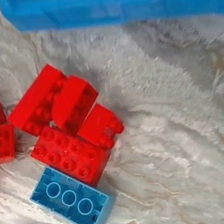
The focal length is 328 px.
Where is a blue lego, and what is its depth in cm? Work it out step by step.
Pixel: (73, 198)
Endpoints: (37, 184), (107, 216)
Apparent size = √((107 − 37)² + (216 − 184)²) = 77 px
Real size ≈ 6.7 cm
Distance from the camera = focal length × real size ÷ apparent size = 328 × 6.7 ÷ 77 = 28.5 cm
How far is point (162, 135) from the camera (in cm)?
29.1
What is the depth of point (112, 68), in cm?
32.3
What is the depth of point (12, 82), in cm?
34.6
